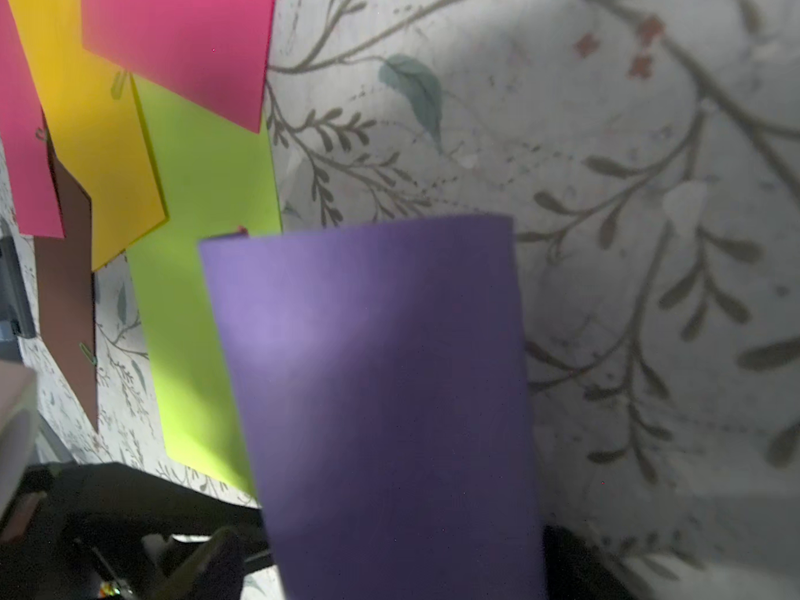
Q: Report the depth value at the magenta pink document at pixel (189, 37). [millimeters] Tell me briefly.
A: 148 mm or so.
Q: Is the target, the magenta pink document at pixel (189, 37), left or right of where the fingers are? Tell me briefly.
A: Left.
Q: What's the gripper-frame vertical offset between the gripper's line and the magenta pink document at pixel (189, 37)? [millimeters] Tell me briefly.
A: Roughly 114 mm up.
